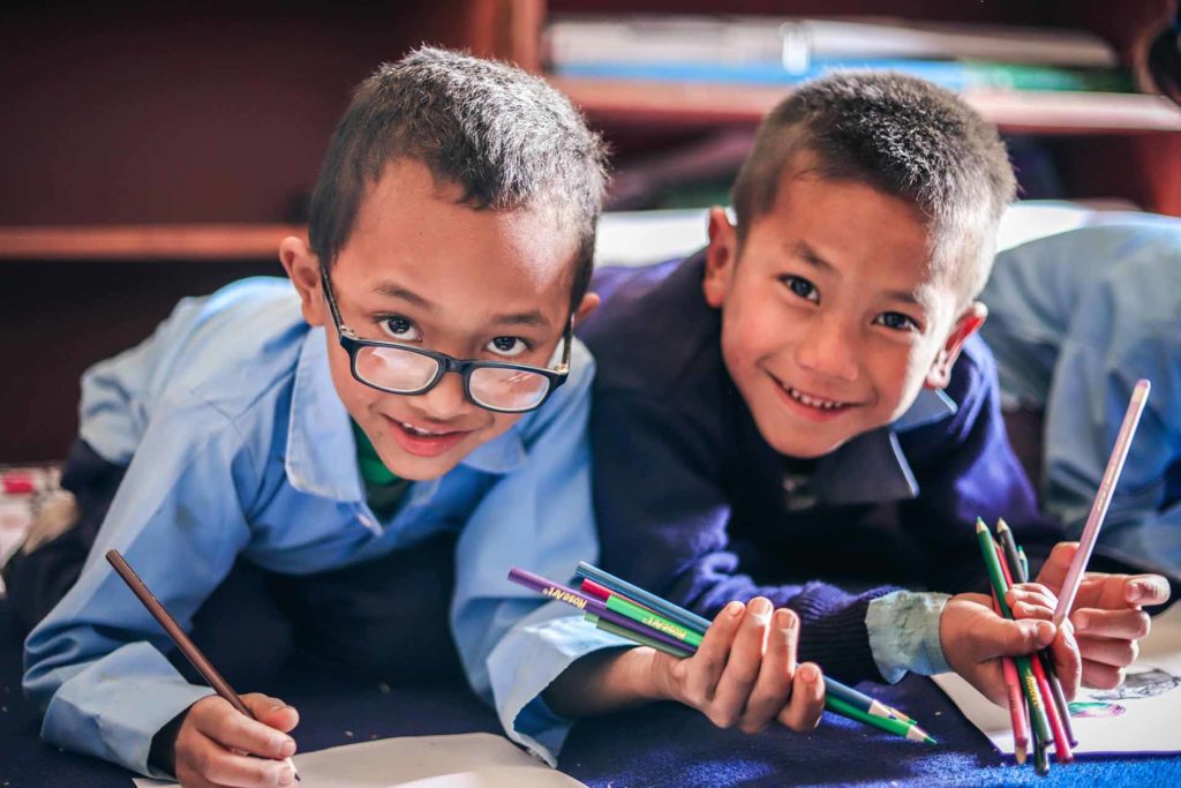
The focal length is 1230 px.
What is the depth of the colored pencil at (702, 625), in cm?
77.1
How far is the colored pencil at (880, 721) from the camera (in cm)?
77.1
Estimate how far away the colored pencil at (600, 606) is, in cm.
76.0
